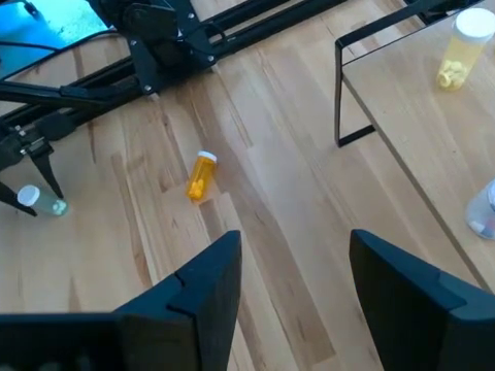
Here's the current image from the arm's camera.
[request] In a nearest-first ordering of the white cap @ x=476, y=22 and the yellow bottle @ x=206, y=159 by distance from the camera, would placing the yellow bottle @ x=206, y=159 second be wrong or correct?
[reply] correct
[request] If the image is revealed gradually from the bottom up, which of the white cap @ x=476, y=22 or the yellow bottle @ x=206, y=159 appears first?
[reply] the yellow bottle
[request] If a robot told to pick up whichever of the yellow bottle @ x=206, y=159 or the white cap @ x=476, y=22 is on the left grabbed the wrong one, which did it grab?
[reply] the white cap
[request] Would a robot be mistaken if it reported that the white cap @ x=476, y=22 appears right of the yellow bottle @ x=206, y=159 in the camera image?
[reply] no
